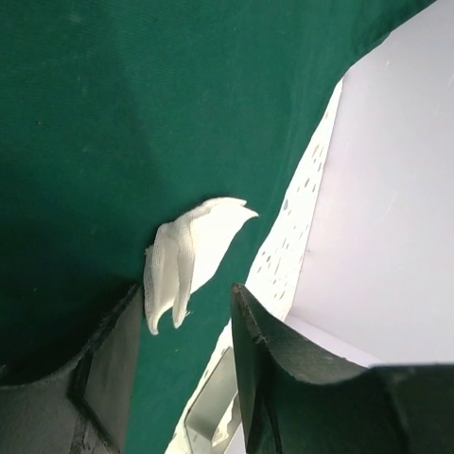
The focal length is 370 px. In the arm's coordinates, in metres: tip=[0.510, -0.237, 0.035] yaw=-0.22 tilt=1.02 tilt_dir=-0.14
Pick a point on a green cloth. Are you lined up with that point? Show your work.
Green cloth: at (65, 125)
Spot straight below the gripper: (163, 278)
Offset right in the picture ~ -0.023 m
Offset up in the picture ~ 0.078 m
Picture right, in the arm's axes = (cos(yaw), sin(yaw)) = (cos(-0.22), sin(-0.22)) = (0.976, -0.218)
Picture up, in the arm's axes = (-sin(yaw), cos(yaw)) = (0.218, 0.976)
Move = offset right * picture right + offset up * picture up = -0.023 * (0.976, -0.218) + 0.078 * (0.218, 0.976) = (-0.005, 0.081) m
New position = tip + move = (0.510, -0.237) + (-0.005, 0.081) = (0.505, -0.156) m
Length of the move = sqrt((-0.005)**2 + 0.081**2) = 0.081 m
Lined up (within 0.02 m)? 0.081 >= 0.02, so no
